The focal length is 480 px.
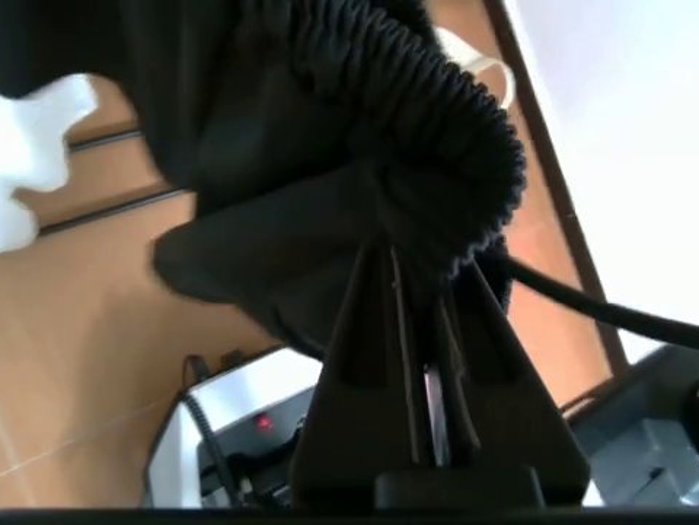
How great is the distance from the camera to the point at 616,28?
1.202 meters

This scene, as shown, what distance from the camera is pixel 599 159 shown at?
138.3 cm

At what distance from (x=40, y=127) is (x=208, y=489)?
0.687 metres

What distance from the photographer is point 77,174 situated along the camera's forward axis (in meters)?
1.127

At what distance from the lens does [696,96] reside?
3.556ft

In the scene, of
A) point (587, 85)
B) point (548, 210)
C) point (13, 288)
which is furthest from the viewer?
point (548, 210)

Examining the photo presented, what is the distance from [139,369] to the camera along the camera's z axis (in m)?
1.127

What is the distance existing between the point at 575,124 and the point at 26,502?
5.581 ft

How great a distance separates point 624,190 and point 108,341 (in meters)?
1.426

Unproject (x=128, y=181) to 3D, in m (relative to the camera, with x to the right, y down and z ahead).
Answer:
(-0.524, -0.193, 1.161)

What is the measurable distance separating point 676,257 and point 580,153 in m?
0.412

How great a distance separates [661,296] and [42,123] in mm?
1543

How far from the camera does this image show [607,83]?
1.274 metres

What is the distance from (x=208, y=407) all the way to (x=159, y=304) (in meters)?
0.350

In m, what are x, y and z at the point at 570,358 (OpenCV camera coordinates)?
(0.727, 0.314, 1.525)

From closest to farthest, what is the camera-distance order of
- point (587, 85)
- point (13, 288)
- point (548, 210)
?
point (13, 288) → point (587, 85) → point (548, 210)

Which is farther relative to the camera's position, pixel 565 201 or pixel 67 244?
pixel 565 201

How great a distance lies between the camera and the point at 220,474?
0.923 meters

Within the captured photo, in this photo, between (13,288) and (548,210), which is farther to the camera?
(548,210)

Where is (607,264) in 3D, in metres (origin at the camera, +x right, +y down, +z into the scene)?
(0.834, 0.007, 1.486)

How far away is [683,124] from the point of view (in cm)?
113.2

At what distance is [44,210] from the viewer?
3.605 ft
